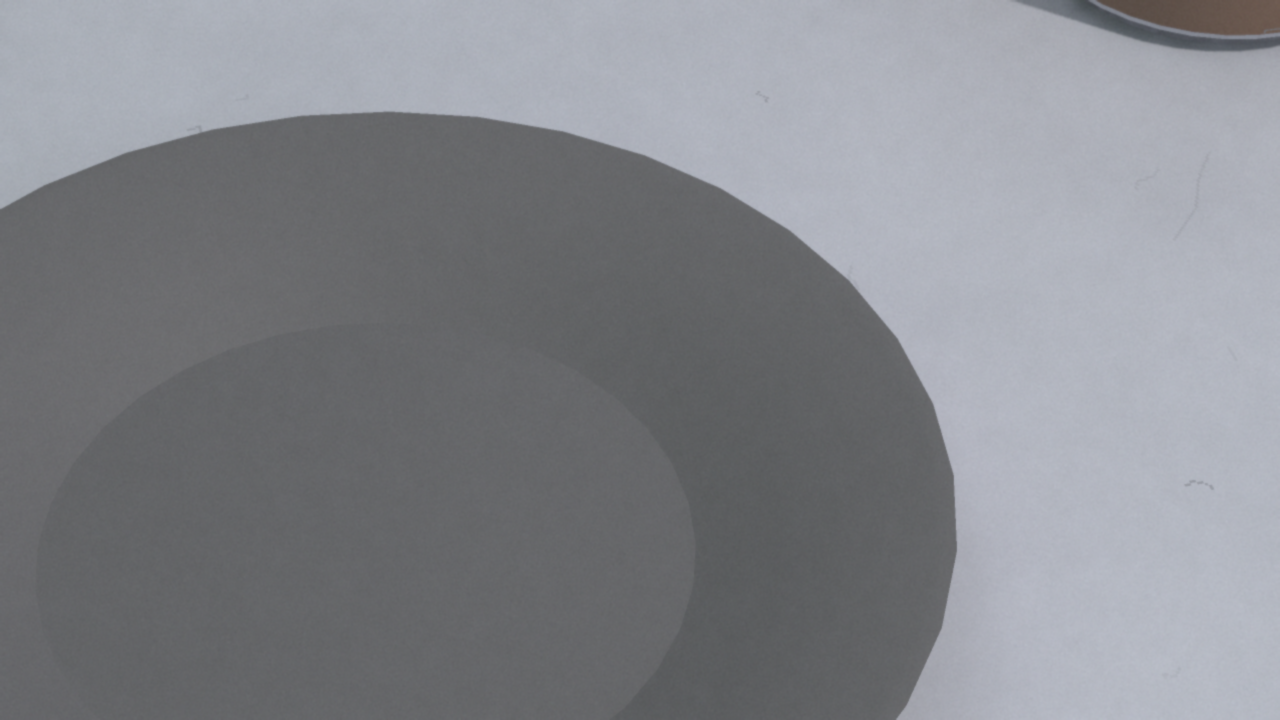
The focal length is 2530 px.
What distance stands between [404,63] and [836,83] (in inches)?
3.39

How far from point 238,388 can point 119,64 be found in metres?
0.102

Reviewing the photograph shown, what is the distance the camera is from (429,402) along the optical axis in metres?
0.428

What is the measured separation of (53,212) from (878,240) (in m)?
0.149

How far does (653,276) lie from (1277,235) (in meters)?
0.122

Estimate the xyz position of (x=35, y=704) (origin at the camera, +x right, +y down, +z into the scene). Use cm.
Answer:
(-8.9, 5.1, 37.4)

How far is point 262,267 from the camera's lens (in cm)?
44.4

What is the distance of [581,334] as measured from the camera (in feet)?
1.435

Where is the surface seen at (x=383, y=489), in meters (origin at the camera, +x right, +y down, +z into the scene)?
(-0.042, 0.021, 0.413)

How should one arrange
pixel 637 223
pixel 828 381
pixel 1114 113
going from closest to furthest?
pixel 828 381 < pixel 637 223 < pixel 1114 113

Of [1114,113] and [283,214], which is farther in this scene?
[1114,113]

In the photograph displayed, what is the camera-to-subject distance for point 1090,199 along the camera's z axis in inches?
18.86

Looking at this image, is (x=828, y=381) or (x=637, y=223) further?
(x=637, y=223)

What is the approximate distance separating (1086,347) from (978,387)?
0.075ft

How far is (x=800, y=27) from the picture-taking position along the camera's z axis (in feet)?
1.695

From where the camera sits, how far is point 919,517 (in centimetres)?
39.2

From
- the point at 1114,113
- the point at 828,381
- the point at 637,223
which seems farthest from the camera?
the point at 1114,113

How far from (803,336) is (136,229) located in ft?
0.387

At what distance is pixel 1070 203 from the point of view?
478 millimetres

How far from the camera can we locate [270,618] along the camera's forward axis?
39.2cm

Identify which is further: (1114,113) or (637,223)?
(1114,113)

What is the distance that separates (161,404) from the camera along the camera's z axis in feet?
1.396

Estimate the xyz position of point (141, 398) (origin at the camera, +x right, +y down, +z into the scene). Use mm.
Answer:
(-84, 6, 426)
